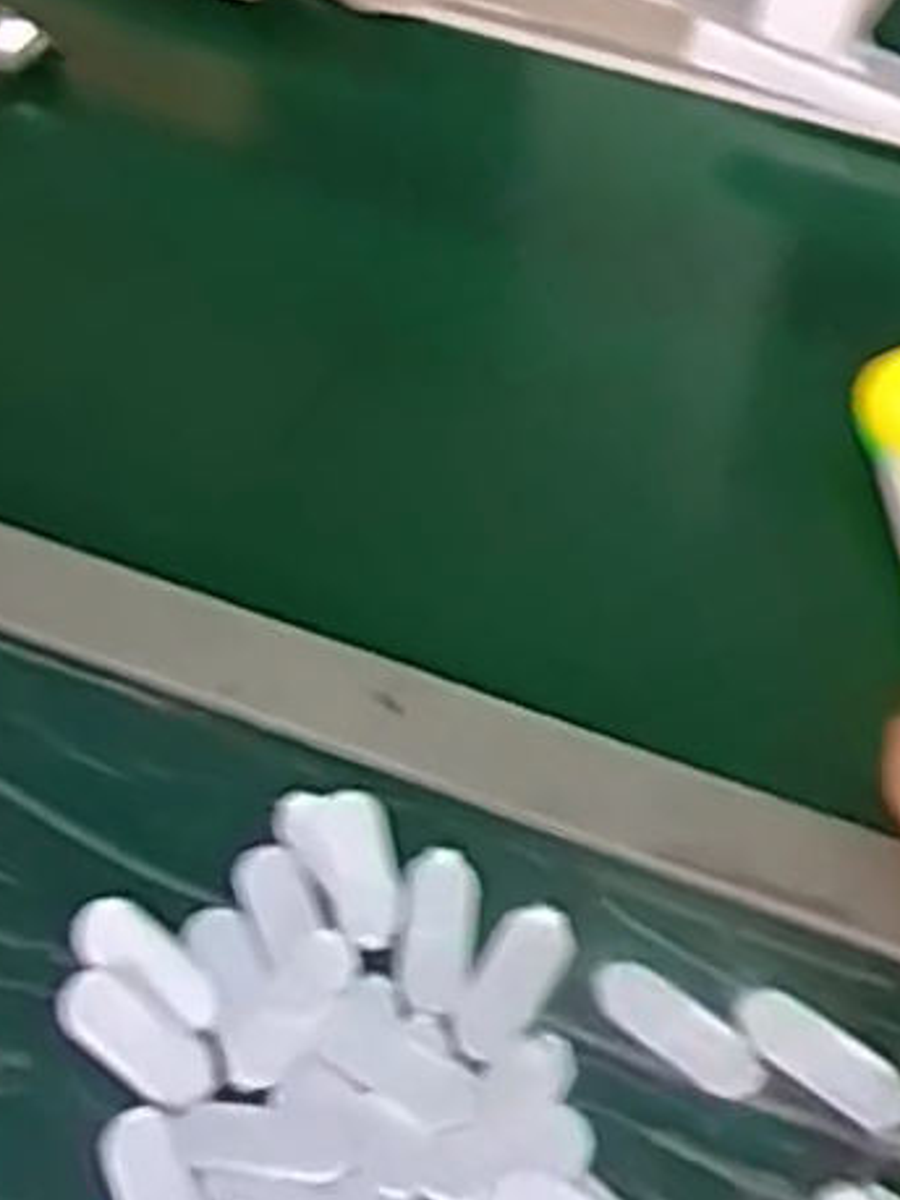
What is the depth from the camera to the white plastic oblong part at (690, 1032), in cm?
44.8
